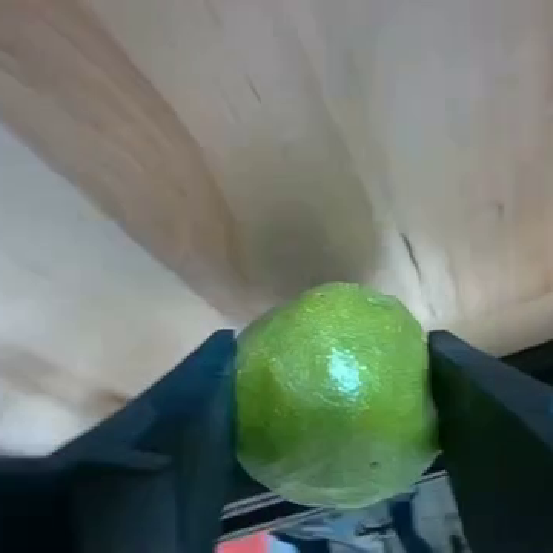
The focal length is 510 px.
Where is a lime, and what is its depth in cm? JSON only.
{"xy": [335, 390], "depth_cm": 8.9}
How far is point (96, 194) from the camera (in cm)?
8.9
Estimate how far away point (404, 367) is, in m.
0.094
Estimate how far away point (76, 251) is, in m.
0.099
